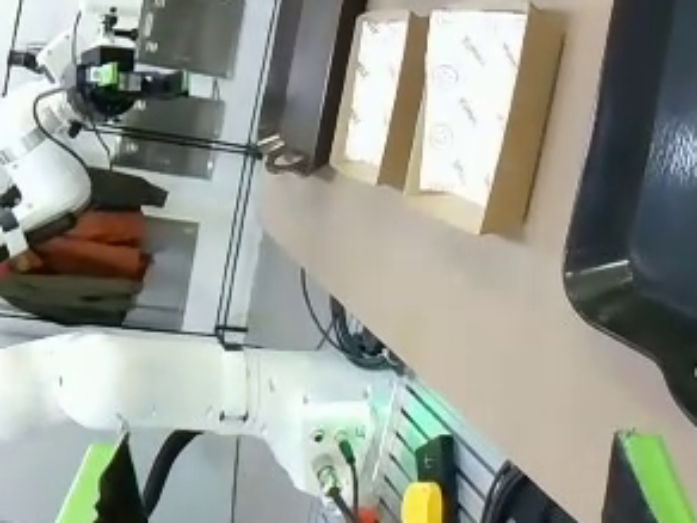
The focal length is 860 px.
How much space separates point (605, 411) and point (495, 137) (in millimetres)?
189

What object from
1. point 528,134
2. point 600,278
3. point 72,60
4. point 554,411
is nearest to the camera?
point 600,278

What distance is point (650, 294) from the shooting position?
0.390 metres

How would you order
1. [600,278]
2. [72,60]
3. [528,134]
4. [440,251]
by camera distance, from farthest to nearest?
[72,60]
[440,251]
[528,134]
[600,278]

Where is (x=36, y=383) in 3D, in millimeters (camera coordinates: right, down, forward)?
(-347, 138, 921)

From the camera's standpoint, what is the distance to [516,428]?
0.502m

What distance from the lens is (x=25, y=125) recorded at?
1018mm

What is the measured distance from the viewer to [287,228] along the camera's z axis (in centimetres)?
101.8

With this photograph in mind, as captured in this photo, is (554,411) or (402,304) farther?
(402,304)

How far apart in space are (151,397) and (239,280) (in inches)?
131.67

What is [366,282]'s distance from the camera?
2.499ft

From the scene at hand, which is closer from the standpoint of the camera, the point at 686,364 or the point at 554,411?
the point at 686,364

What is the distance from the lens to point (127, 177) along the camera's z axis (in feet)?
13.202

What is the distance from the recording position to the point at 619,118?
0.406 metres

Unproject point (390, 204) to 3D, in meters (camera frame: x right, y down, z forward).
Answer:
(0.035, -0.048, 0.727)

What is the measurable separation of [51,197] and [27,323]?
3.281 m

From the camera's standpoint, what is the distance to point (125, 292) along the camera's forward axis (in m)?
4.126

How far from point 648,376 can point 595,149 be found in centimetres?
11.3

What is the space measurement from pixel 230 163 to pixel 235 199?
0.582ft

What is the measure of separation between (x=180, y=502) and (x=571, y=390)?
4.305 meters

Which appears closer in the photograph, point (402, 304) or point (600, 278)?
point (600, 278)

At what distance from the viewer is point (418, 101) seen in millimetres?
669

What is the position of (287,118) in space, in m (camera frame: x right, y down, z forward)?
(-0.073, -0.172, 1.030)
